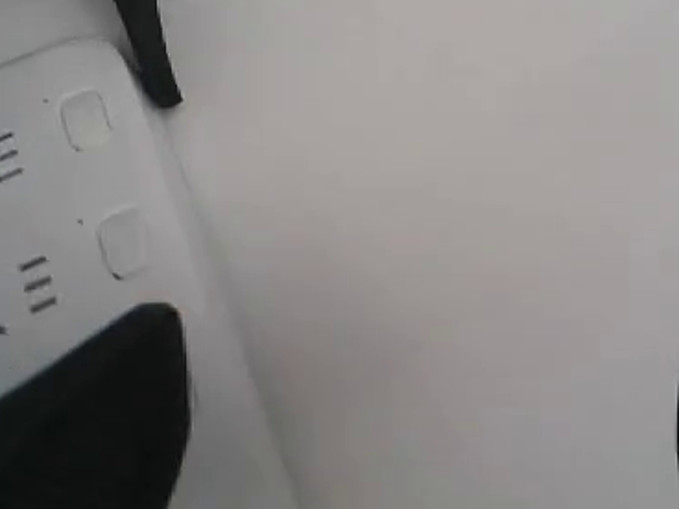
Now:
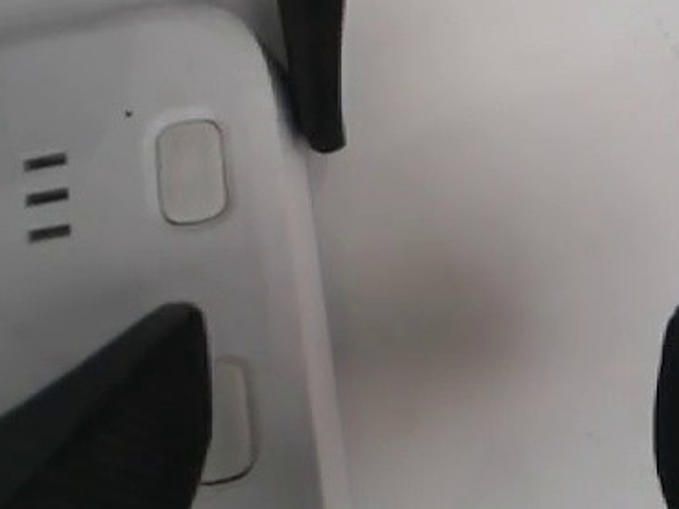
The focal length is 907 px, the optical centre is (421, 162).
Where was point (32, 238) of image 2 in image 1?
[0, 180]
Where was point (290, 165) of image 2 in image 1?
[148, 110]
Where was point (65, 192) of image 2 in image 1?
[15, 151]
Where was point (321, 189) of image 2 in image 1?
[174, 129]
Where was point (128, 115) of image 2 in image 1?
[45, 101]
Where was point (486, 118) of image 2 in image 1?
[269, 70]
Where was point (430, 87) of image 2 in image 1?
[232, 62]
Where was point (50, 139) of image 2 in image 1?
[1, 125]
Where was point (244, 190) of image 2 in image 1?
[120, 123]
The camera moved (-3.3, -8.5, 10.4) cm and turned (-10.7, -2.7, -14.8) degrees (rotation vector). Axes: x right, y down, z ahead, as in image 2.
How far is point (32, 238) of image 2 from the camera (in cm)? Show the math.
In image 1: (0, 180)
Lens distortion: small
Corrected for the turn = (0, 180) rotated by (10.7, 2.7, 14.8) degrees = (72, -92)
Shift in y = -92 - 238 = -330 px
Pixels from centre = -92 - 162 = -254 px
Depth = (focal length × move down - pixels from centre × move ahead) / shift = (907 × (-8.5) - (-254) × 10.4) / (-330) = (-7709.5 - (-2641.6)) / (-330) = -5067.9 / (-330) = 15.4 cm
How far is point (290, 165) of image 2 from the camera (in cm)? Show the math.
In image 1: (148, 110)
Lens distortion: small
Corrected for the turn = (148, 110) rotated by (10.7, 2.7, 14.8) degrees = (230, -125)
Shift in y = -125 - 165 = -290 px
Pixels from centre = -125 - 162 = -287 px
Depth = (focal length × move down - pixels from centre × move ahead) / shift = (907 × (-8.5) - (-287) × 10.4) / (-290) = (-7709.5 - (-2984.8)) / (-290) = -4724.7 / (-290) = 16.3 cm
